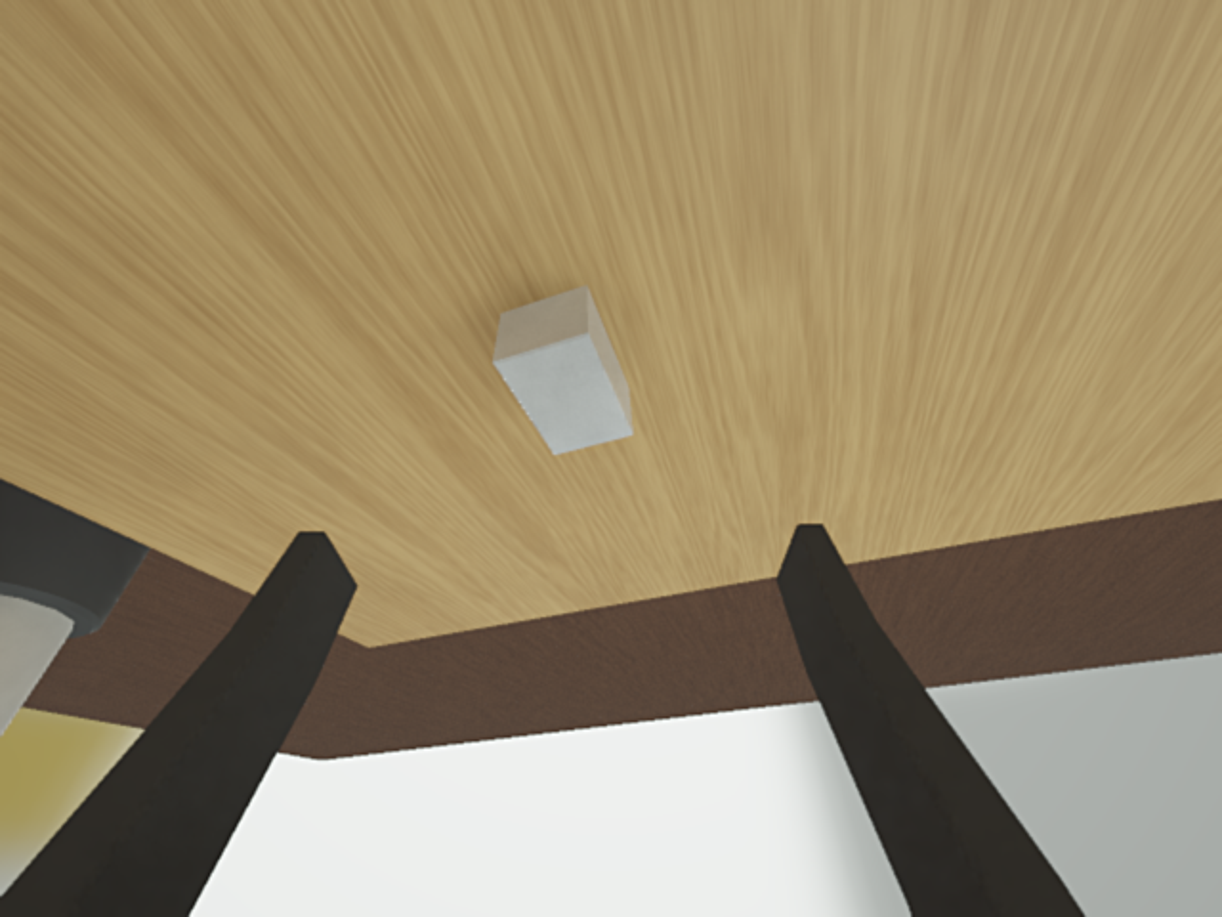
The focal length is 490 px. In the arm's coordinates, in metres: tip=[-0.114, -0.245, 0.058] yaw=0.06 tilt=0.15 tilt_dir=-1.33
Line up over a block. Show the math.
Block: pixel (564, 371)
Where the gripper would land: (568, 387)
Error right in the image ≈ -0.001 m
Error up in the image ≈ 0.007 m
Image right, in the arm's axes = (cos(yaw), sin(yaw)) = (cos(0.06), sin(0.06)) = (0.998, 0.060)
Image up, in the arm's axes = (-sin(yaw), cos(yaw)) = (-0.060, 0.998)
Move = error right · image right + error up · image up = -0.001 · (0.998, 0.060) + 0.007 · (-0.060, 0.998) = (-0.001, 0.007) m
Goal = tip + move = (-0.114, -0.245) + (-0.001, 0.007) = (-0.115, -0.238) m
Length of the move = √((-0.001)² + 0.007²) = 0.007 m
Lined up already (within 0.02 m)? 0.007 < 0.02, so yes
